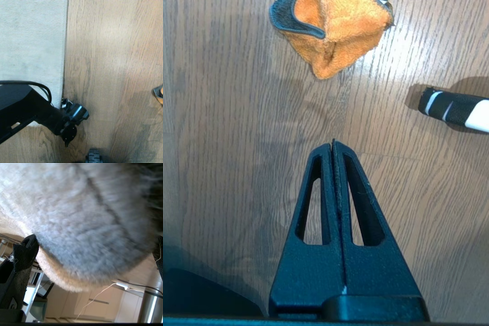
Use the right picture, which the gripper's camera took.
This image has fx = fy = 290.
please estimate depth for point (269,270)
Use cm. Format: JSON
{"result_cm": 51.6}
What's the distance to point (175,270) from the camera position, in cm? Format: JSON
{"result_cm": 50.7}
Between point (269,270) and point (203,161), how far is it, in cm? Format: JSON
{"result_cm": 22.8}
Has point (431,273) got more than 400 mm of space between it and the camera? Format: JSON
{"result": true}
